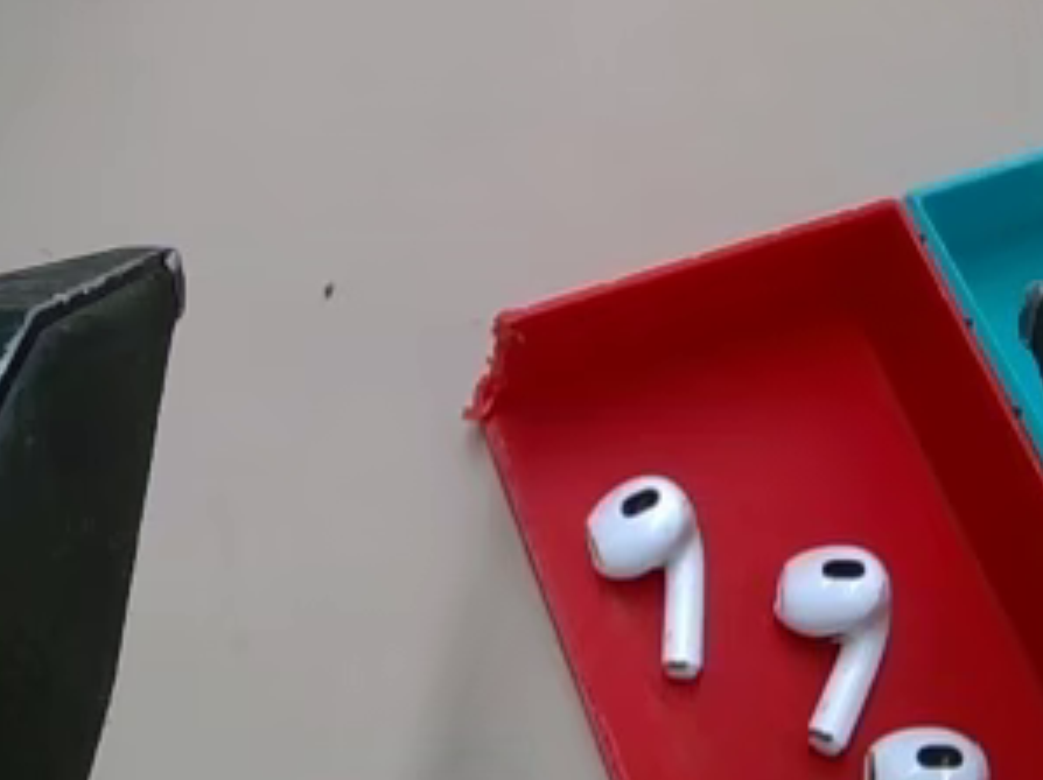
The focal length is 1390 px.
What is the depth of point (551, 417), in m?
0.23
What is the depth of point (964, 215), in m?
0.24
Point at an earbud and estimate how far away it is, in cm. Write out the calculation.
Position in the image: (834, 592)
Edge pixels: (831, 547), (831, 753)
Size in the image = 753 - 547 = 206 px
True size ≈ 3.0 cm
Distance from the camera = focal length · true size / size in the image = 1390 · 3.0 / 206 = 20.2 cm
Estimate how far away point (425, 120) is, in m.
0.26
